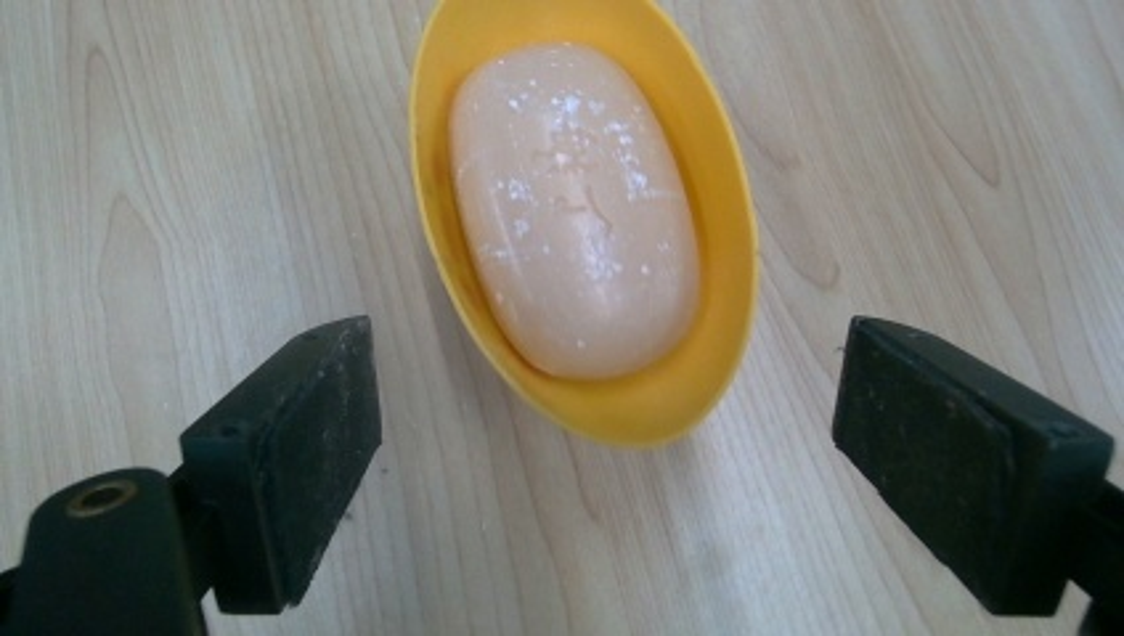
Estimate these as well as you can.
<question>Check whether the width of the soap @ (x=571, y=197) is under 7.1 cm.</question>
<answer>yes</answer>
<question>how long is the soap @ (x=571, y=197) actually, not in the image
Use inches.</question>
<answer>I'd guess 3.4 in.</answer>
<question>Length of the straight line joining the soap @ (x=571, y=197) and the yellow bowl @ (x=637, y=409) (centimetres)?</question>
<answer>approx 5.2 cm</answer>
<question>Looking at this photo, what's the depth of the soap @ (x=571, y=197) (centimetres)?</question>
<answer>13.7 cm or so.</answer>
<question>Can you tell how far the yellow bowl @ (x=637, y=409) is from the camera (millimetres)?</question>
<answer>The yellow bowl @ (x=637, y=409) sits about 135 mm away.</answer>
